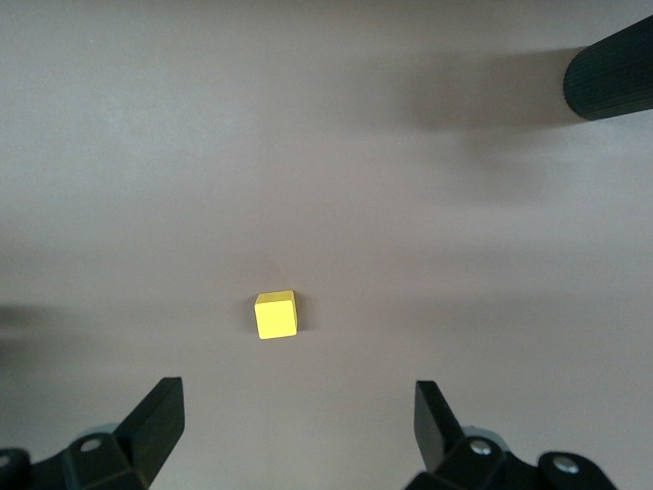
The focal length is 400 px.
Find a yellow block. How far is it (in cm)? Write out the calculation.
Location: (275, 314)
Opposite edges: (273, 292), (279, 337)
Size in the image = sqrt((279 - 273)^2 + (337 - 292)^2) = 45 px
Real size: about 6.1 cm
Depth = focal length * real size / size in the image = 400 * 6.1 / 45 = 54.2 cm
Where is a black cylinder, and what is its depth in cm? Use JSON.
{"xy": [613, 71], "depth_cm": 41.9}
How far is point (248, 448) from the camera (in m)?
0.613
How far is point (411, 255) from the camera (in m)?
0.559
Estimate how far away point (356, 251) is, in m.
0.556
